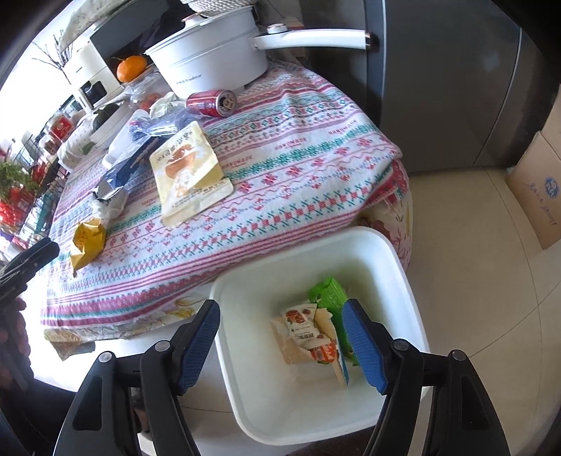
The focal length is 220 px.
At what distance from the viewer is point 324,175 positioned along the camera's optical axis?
202 mm

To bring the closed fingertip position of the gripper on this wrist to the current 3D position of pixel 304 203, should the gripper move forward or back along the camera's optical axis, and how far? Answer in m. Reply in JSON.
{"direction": "forward", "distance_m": 0.070}

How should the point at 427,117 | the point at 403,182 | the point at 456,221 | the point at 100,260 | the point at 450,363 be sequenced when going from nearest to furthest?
the point at 450,363, the point at 403,182, the point at 100,260, the point at 427,117, the point at 456,221

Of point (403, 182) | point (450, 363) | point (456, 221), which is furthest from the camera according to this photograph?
point (456, 221)

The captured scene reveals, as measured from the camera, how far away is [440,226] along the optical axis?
0.464 meters

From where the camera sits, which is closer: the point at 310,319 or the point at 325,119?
the point at 325,119

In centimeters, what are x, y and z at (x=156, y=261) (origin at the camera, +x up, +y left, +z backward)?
(-1.7, 14.8, -22.3)

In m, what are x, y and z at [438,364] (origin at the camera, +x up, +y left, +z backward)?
(-0.049, -0.065, -0.062)

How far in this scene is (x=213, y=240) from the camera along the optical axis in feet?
0.695

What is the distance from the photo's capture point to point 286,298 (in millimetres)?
388

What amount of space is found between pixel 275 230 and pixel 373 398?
246mm

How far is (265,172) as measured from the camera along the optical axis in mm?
234

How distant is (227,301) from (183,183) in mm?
159

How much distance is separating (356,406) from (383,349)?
0.216m

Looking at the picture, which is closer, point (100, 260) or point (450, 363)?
point (450, 363)

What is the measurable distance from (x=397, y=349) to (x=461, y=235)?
1.931 feet

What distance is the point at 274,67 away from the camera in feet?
1.162

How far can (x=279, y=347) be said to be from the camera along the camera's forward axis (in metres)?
0.397

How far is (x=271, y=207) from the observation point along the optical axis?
0.679 feet

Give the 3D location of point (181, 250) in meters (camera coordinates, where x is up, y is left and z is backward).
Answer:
(-0.004, 0.111, -0.218)

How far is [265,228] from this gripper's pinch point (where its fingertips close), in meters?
0.092

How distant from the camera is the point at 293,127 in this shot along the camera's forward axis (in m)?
0.253

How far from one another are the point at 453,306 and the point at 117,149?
0.865 meters

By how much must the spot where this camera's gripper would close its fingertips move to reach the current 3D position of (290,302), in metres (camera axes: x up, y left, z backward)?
(-0.071, -0.016, -0.281)

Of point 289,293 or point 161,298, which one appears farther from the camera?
point 289,293

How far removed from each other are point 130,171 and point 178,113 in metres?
0.124

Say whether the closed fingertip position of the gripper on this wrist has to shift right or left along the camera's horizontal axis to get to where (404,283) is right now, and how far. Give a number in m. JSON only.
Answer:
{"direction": "right", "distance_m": 0.132}
